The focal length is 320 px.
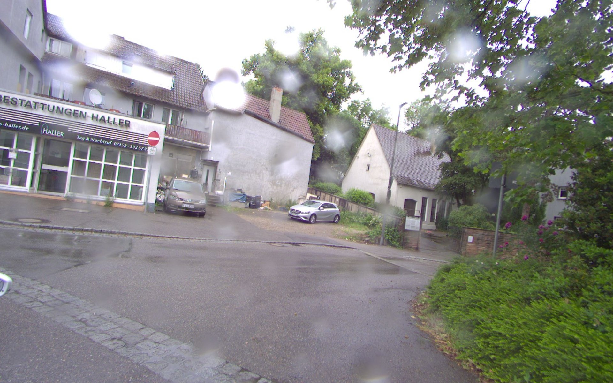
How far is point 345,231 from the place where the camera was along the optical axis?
62.0ft

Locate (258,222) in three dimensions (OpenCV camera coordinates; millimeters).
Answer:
(-2662, 1161, 16874)

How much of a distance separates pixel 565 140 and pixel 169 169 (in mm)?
23991

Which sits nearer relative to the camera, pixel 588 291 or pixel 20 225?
pixel 588 291

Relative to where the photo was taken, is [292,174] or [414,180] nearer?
[292,174]

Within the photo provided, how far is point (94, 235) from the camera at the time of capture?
7.75 m

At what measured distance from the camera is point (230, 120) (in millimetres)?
25069

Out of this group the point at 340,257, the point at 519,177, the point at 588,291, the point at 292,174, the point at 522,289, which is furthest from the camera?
the point at 292,174

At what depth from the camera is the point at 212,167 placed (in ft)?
85.3

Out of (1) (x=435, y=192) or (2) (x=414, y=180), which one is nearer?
(1) (x=435, y=192)

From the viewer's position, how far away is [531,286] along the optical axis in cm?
433

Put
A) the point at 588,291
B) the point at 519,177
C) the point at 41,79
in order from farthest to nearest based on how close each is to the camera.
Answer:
the point at 41,79
the point at 519,177
the point at 588,291

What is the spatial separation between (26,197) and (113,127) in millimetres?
3956

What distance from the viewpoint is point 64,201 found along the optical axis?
40.2 ft

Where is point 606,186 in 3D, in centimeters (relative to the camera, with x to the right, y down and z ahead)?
(370, -16, 391)

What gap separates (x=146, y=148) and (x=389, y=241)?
13.6 metres

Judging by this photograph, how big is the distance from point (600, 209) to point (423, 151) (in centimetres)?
3447

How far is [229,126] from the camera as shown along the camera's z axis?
25075mm

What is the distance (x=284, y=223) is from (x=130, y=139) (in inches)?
346

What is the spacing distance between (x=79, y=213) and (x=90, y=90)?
15.4 m

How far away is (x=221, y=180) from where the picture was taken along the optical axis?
25.0 m

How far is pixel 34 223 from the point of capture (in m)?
7.68

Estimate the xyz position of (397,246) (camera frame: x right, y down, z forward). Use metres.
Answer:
(5.28, 2.63, 18.58)
